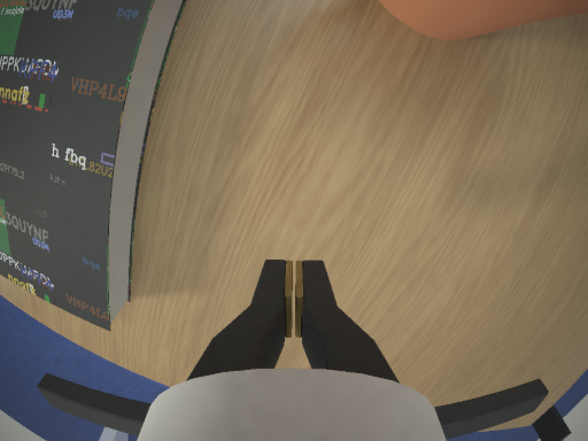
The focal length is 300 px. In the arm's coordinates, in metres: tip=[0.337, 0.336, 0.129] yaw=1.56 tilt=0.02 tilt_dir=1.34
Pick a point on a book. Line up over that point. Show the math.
Book: at (76, 144)
Spot straight below the gripper: (292, 229)
Error right in the image ≈ -0.096 m
Error up in the image ≈ 0.053 m
Image right, in the arm's axes = (cos(yaw), sin(yaw)) = (cos(1.56), sin(1.56)) = (0.011, 1.000)
Image up, in the arm's axes = (-sin(yaw), cos(yaw)) = (-1.000, 0.011)
Move = error right * image right + error up * image up = -0.096 * (0.011, 1.000) + 0.053 * (-1.000, 0.011) = (-0.054, -0.095) m
Target = tip + move = (0.337, 0.336) + (-0.054, -0.095) = (0.283, 0.241) m
Length of the move = sqrt((-0.054)^2 + (-0.095)^2) = 0.109 m
Lined up before the move (within 0.02 m)? 0.109 >= 0.02, so no
